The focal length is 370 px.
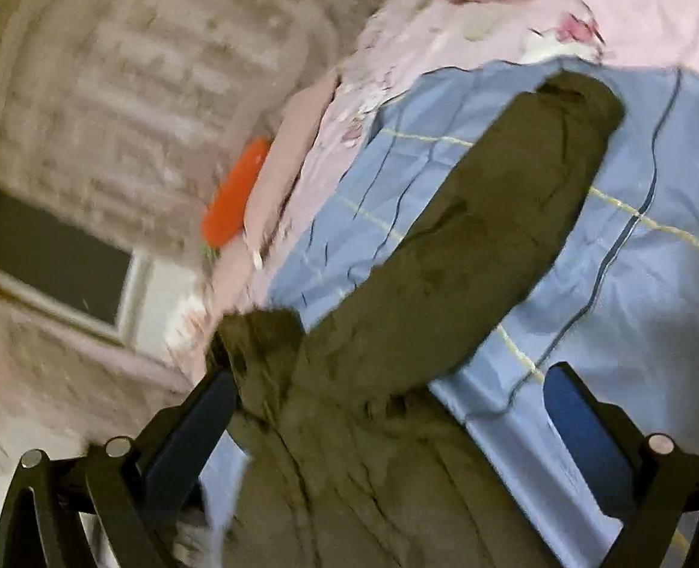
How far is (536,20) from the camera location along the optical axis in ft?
1.196

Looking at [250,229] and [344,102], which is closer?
[344,102]

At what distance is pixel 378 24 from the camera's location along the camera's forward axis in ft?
3.626

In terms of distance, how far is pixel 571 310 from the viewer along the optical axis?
249mm

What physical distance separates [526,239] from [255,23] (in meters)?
1.548

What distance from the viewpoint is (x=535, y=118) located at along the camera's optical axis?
0.978 feet

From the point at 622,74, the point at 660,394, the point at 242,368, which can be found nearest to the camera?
the point at 660,394

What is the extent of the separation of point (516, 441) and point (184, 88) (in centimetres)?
163.6

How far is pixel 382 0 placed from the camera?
4.296ft

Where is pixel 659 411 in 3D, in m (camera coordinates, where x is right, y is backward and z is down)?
(0.188, -0.160, 0.085)

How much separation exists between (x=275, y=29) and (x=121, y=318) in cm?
161.1

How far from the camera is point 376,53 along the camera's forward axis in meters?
0.945

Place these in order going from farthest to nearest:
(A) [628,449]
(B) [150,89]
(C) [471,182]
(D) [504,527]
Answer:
(B) [150,89], (C) [471,182], (D) [504,527], (A) [628,449]

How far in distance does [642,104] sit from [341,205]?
0.567 m

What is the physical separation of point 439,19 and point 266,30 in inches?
38.69

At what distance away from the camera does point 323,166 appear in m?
0.964

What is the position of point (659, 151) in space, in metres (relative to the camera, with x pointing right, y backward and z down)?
(0.239, -0.199, -0.101)

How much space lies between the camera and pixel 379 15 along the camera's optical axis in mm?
1161

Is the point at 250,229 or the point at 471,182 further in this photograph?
the point at 250,229

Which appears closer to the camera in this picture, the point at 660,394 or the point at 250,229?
the point at 660,394

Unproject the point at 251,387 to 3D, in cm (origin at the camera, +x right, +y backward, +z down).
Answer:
(-17.2, -61.0, 17.8)

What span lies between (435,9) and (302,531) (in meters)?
1.070

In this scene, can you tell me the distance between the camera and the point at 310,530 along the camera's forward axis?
420 mm
